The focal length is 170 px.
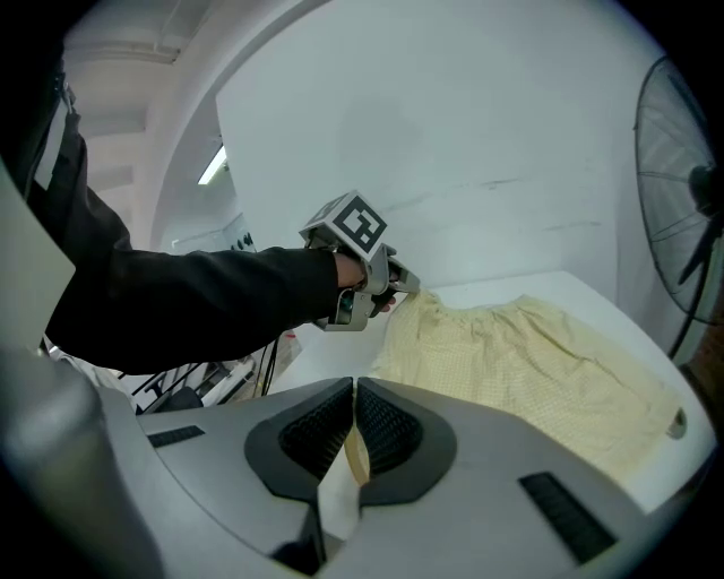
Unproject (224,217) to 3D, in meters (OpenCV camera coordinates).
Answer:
(-2.647, -1.427, 2.596)

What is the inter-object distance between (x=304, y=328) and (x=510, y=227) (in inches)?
39.02

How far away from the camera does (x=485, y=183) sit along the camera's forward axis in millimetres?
375

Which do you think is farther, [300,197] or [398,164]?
[300,197]

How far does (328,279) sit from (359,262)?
1.65 inches

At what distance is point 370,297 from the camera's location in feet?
0.709

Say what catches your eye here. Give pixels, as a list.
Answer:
- shorts (532,363)

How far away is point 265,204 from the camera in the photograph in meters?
0.653

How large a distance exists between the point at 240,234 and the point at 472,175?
364.0 centimetres

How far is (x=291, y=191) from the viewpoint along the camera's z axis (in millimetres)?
587

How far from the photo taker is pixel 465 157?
0.364m

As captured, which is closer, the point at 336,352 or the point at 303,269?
the point at 303,269

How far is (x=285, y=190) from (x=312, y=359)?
635 millimetres

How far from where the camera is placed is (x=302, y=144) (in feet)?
1.591

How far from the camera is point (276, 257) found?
0.156 metres

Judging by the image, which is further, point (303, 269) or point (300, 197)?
point (300, 197)

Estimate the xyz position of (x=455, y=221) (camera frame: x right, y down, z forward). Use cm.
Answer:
(28.0, -21.3, 45.4)

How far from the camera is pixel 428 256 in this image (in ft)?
1.737
